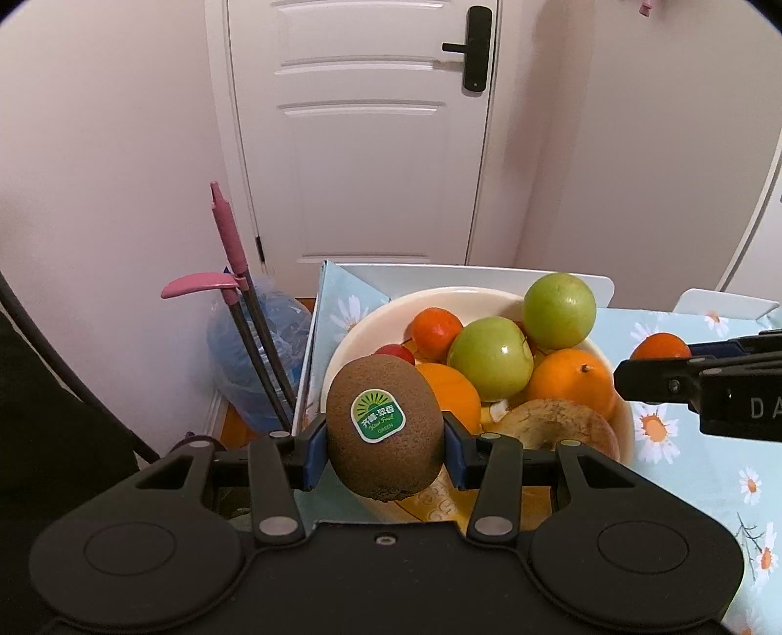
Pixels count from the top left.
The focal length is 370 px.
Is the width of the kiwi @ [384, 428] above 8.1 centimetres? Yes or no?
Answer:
no
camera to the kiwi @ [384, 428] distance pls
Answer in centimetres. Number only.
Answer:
12.6
